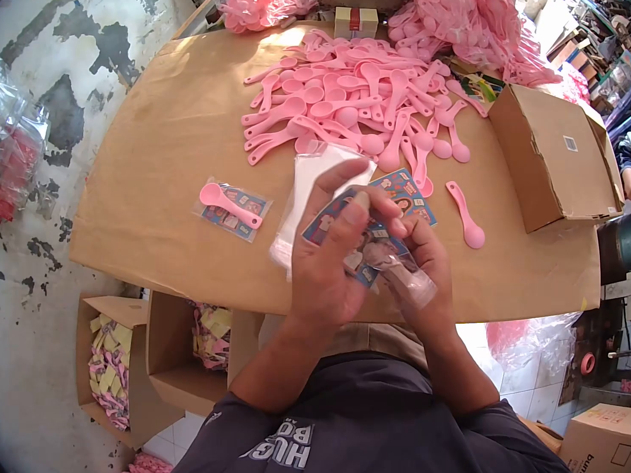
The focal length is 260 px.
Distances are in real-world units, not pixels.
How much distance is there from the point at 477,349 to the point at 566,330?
72.2 cm

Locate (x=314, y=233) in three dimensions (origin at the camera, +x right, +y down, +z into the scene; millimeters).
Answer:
(-1, -2, 225)

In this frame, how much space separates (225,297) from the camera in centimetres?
35.5

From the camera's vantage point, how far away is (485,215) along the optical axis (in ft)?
1.151

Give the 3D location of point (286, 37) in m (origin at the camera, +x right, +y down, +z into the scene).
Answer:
(-0.077, -0.472, 0.489)

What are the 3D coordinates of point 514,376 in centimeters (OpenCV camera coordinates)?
(112.2, 81.9, 101.4)

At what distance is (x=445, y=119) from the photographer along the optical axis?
1.270ft

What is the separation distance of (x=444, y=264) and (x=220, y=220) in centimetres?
31.0

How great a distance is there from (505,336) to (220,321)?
3.132 feet

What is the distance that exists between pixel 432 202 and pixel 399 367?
10.80 inches

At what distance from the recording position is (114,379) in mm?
790

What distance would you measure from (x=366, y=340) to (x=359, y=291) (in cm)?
27.1

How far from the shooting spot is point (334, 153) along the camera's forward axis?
36.2cm

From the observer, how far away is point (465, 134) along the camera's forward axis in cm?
39.3

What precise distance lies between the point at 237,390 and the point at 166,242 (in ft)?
0.830

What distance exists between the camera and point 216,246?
1.214 ft

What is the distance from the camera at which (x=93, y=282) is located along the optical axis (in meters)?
0.908

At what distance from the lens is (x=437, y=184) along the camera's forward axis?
0.373m
